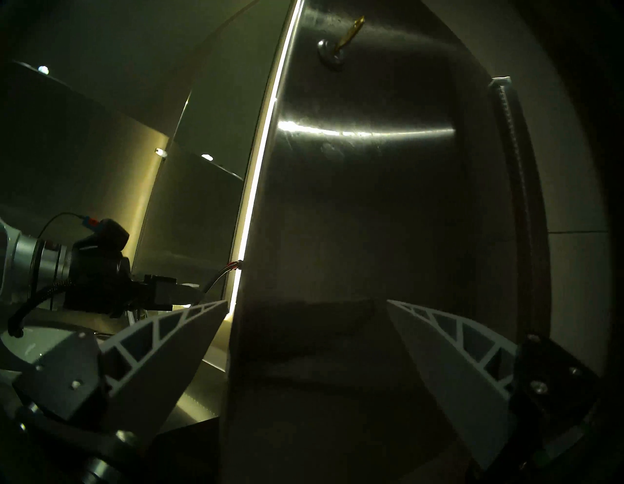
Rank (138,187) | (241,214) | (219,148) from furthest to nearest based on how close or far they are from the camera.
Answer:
1. (138,187)
2. (219,148)
3. (241,214)

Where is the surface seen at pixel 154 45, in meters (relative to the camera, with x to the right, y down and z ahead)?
(-0.871, -1.103, 1.083)

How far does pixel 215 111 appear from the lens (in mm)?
905

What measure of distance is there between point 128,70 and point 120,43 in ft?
0.758

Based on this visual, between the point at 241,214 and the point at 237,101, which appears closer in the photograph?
the point at 241,214

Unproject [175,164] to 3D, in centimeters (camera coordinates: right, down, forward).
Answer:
(-57.2, -32.6, 97.5)

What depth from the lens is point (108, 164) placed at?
939 mm

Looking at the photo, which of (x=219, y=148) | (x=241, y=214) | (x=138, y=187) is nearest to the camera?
(x=241, y=214)

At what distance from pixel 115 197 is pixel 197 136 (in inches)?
18.81

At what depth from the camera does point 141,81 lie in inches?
40.58

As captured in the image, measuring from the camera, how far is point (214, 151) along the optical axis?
2.698 ft

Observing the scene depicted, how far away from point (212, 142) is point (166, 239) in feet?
1.327

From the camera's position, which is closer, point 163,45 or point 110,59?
point 110,59

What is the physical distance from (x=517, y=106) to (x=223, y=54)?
4.146ft

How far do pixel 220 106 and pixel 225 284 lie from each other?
73.4 centimetres

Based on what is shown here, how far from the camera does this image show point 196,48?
1263mm

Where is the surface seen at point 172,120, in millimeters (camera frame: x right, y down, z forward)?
(-703, -623, 1131)

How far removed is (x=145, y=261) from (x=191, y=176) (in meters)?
0.408

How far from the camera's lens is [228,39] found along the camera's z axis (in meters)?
1.082

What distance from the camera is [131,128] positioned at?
3.325 ft

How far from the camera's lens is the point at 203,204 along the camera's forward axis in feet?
2.537

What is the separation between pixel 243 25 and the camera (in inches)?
40.88
